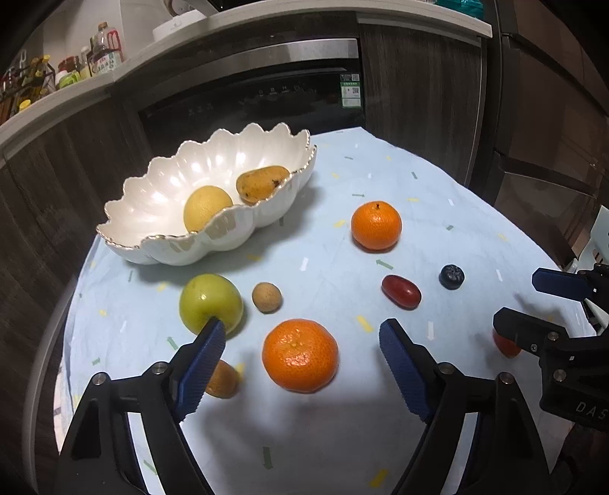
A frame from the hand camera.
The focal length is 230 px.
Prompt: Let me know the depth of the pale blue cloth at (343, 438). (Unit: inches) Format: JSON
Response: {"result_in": 4.2}

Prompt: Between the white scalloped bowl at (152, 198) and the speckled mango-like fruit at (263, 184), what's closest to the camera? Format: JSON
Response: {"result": "speckled mango-like fruit"}

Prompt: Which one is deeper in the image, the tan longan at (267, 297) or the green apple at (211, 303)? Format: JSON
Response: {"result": "tan longan"}

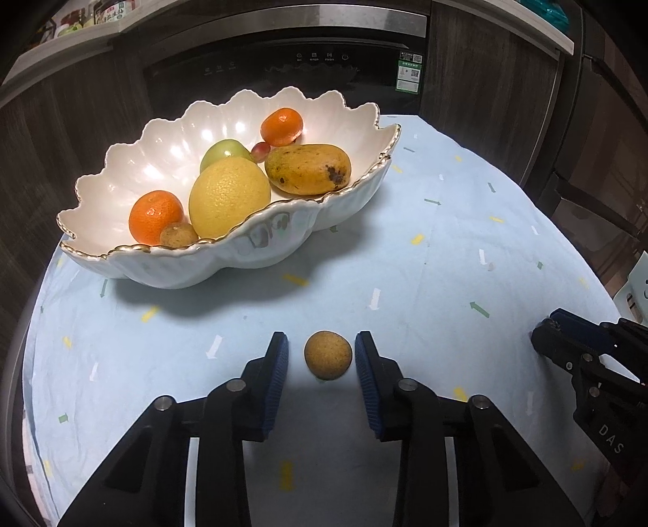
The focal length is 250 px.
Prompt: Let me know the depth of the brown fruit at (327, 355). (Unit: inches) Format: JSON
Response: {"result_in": 4.2}

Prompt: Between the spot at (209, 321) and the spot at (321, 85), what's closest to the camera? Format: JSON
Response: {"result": "spot at (209, 321)"}

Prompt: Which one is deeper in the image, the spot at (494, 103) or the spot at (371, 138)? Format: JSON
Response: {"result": "spot at (494, 103)"}

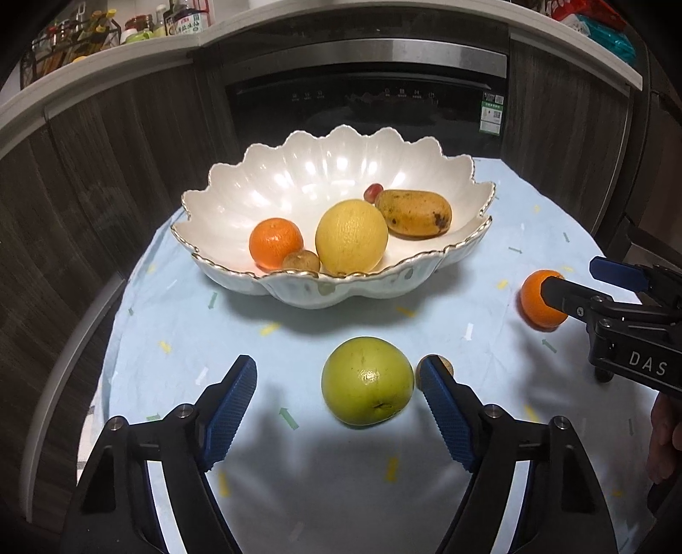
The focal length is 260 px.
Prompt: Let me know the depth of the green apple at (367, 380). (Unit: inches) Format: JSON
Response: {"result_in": 4.5}

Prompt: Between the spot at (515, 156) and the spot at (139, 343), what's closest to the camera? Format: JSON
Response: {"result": "spot at (139, 343)"}

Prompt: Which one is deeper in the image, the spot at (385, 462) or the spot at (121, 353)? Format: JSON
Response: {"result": "spot at (121, 353)"}

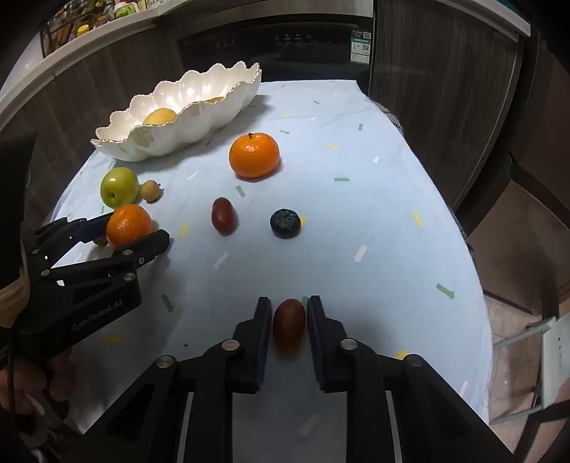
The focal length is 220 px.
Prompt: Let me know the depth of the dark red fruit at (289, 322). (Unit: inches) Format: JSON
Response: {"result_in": 4.2}

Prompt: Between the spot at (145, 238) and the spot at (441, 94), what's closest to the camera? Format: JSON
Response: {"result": "spot at (145, 238)"}

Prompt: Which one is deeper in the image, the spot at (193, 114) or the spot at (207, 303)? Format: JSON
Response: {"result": "spot at (193, 114)"}

